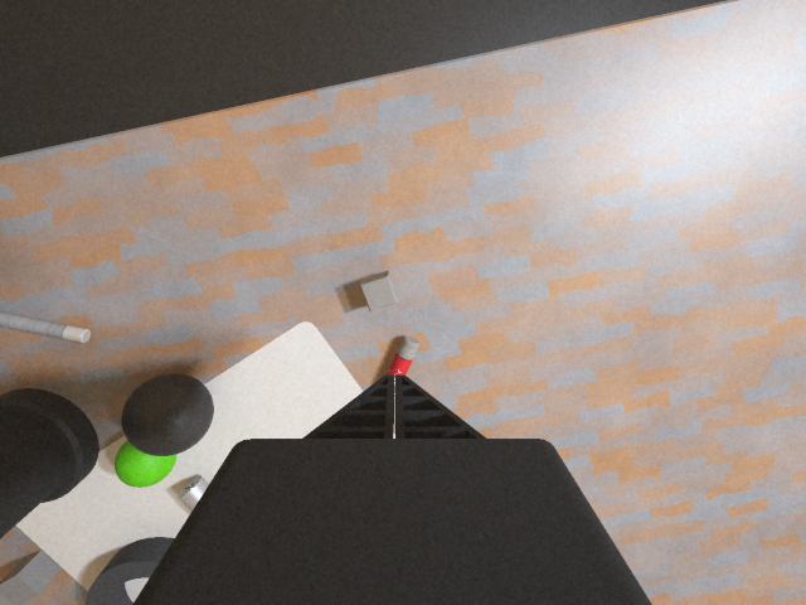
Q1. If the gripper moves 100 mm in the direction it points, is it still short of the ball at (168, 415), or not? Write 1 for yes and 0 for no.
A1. 0

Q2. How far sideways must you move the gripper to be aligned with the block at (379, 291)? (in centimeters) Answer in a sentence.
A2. The TCP must translate sideways to align with the block at (379, 291), by 1.1 cm to the left.

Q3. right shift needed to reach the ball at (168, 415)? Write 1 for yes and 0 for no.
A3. 0

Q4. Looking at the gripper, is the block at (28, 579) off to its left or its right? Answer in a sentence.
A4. The side of the gripper that the block at (28, 579) is on is the left.

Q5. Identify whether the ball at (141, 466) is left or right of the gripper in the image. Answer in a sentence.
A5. With respect to the fingers, the ball at (141, 466) is located on the left.

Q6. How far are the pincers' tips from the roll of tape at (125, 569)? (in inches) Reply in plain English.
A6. Straight-line range from the fingertips to the roll of tape at (125, 569): 12.9 in.

